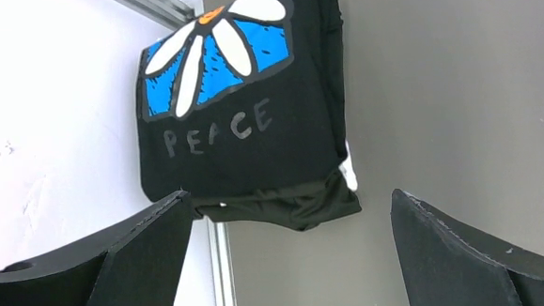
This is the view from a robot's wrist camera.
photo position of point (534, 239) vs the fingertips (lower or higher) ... lower
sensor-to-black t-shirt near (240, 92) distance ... 0.346 m
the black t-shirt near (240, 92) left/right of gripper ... left
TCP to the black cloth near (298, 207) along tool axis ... 0.104 m
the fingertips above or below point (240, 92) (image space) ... below
